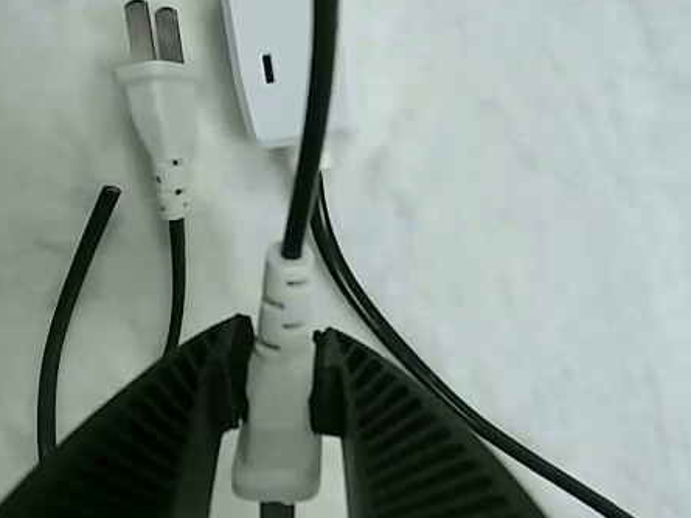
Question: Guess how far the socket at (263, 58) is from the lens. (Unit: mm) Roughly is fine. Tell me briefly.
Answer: The estimated depth of the socket at (263, 58) from the camera is 160 mm.

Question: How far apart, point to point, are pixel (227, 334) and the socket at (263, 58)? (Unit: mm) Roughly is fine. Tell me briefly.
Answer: Taking depth into account, pixel (227, 334) and the socket at (263, 58) are 68 mm apart.

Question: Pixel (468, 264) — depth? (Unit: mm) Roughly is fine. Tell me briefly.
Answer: Seen from the camera, pixel (468, 264) lies at a depth of 186 mm.

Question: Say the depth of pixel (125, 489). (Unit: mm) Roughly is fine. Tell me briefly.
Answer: Pixel (125, 489) lies at roughly 89 mm from the camera.

